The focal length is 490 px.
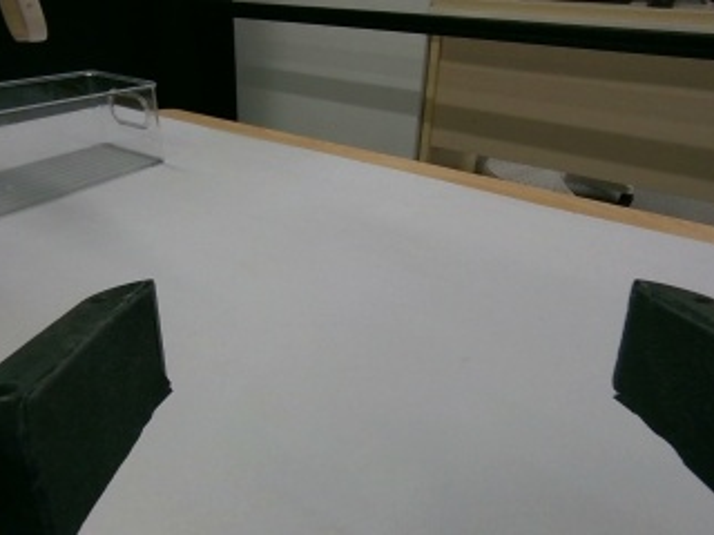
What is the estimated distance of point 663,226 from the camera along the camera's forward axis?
1.402ft

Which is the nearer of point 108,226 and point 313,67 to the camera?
point 108,226

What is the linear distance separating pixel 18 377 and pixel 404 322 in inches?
8.47

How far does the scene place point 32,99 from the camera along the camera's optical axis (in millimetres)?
424

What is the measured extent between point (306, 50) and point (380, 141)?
1.292 ft

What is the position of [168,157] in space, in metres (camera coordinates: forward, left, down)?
(0.482, 0.190, -0.111)

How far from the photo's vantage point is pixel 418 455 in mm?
189

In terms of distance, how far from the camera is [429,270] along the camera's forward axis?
12.20 inches

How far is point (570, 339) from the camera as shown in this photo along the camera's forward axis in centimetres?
25.5

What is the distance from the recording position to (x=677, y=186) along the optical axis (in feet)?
4.187

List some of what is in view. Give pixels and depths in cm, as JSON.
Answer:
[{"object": "tray", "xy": [16, 143], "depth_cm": 35.0}]

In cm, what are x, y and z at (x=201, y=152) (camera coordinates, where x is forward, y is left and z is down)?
(49.5, 16.0, -11.8)

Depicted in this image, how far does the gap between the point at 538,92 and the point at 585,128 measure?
15.9cm

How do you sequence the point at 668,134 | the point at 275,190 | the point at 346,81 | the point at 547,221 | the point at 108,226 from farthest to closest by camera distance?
the point at 346,81, the point at 668,134, the point at 275,190, the point at 547,221, the point at 108,226

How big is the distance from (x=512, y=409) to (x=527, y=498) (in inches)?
1.71

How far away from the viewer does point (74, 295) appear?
272 mm

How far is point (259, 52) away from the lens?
5.623ft

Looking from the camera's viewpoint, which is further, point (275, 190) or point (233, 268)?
point (275, 190)
